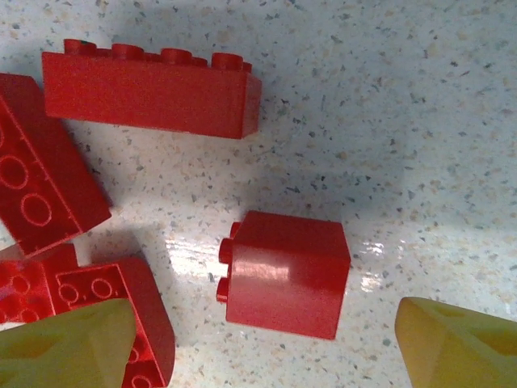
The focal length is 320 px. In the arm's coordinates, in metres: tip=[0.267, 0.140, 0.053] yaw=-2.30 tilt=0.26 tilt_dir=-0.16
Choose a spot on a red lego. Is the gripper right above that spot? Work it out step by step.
Red lego: at (170, 90)
Going straight down, the gripper lands at: (269, 293)
Error right in the image ≈ -0.028 m
Error up in the image ≈ 0.065 m
Image right, in the arm's axes = (cos(yaw), sin(yaw)) = (cos(-2.30), sin(-2.30)) = (-0.666, -0.746)
Image up, in the arm's axes = (-sin(yaw), cos(yaw)) = (0.746, -0.666)
Move = error right × image right + error up × image up = -0.028 × (-0.666, -0.746) + 0.065 × (0.746, -0.666) = (0.067, -0.022) m
New position = tip + move = (0.267, 0.140) + (0.067, -0.022) = (0.334, 0.118) m
Distance to move = √(0.067² + (-0.022)²) = 0.071 m
Lined up (within 0.02 m)? 0.071 ≥ 0.02, so no
